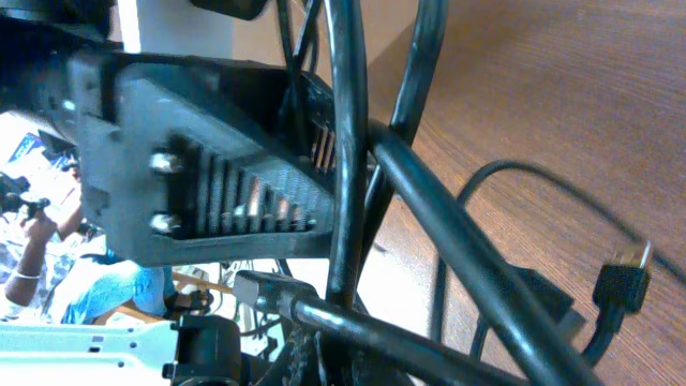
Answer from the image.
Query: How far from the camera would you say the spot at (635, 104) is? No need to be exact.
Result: 14 inches
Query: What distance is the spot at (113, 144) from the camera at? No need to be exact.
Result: 4 inches
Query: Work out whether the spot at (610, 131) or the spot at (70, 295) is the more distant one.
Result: The spot at (70, 295)
